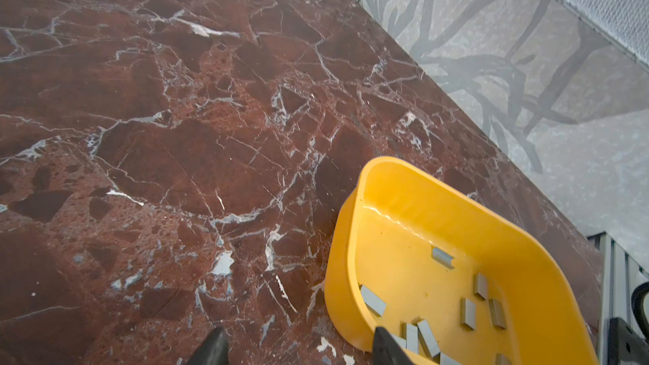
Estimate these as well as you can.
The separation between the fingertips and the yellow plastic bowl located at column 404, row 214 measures 0.234 m.
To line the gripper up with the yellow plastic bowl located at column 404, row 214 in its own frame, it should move 0.120 m right and 0.066 m down.
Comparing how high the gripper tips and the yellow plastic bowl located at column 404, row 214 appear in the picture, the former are lower.
